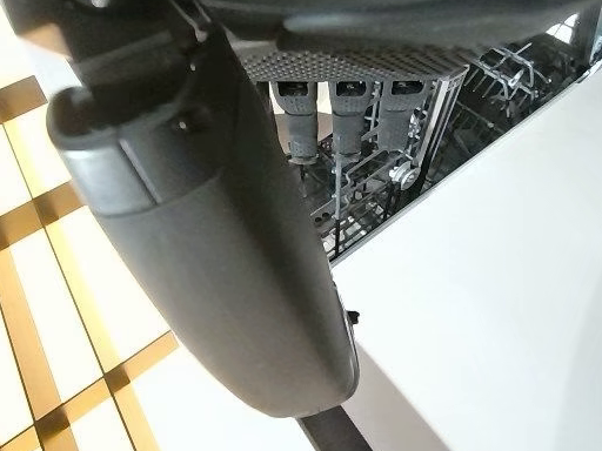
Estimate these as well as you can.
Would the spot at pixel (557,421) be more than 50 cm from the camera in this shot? No
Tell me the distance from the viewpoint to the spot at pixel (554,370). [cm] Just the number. 26.8
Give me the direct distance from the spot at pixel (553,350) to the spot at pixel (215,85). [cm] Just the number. 33.1
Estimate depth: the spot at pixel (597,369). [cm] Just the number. 26.8
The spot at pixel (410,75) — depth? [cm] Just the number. 9.1
